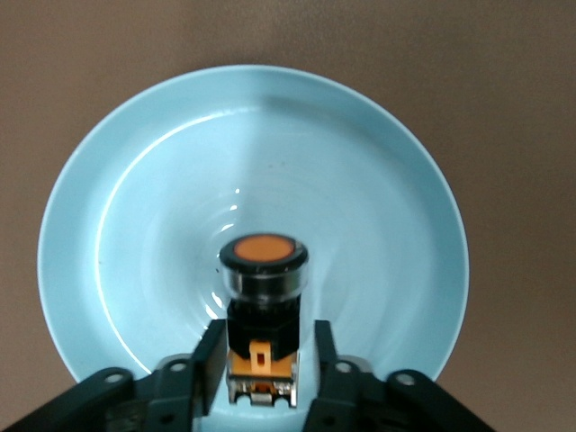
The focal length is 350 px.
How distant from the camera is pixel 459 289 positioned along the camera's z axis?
0.505 ft

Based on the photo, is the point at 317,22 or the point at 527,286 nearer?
the point at 317,22

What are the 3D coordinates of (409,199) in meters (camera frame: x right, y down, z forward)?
(0.053, -0.009, 0.155)

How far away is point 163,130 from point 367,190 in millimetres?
92

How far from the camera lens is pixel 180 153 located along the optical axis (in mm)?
152

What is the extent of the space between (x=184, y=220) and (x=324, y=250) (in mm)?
66

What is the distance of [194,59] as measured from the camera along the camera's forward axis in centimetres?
15.2

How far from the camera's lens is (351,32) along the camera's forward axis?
0.150 metres

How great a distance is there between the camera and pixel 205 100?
0.143 m

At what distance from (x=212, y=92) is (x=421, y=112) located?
0.303 ft

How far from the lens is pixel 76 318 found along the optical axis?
162 millimetres

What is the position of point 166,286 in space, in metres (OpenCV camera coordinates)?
(-0.060, 0.032, 0.167)

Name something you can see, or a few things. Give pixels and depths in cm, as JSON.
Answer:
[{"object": "plate", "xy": [162, 207], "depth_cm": 15.8}, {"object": "switch", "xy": [264, 270], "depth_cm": 12.5}]

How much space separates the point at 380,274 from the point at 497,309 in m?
0.067

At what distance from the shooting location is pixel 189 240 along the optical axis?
16.2 cm

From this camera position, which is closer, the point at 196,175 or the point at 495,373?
the point at 196,175

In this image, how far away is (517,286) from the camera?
174 millimetres
